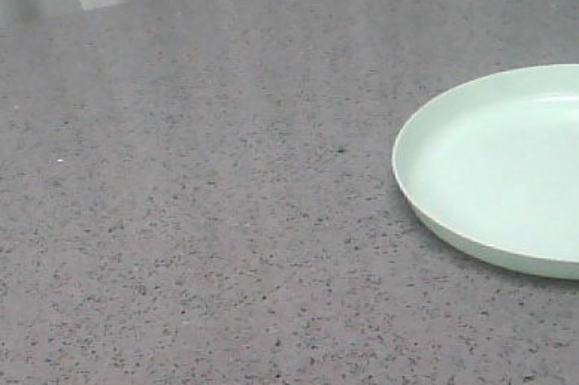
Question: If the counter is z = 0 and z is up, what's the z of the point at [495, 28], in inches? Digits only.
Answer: 0.0

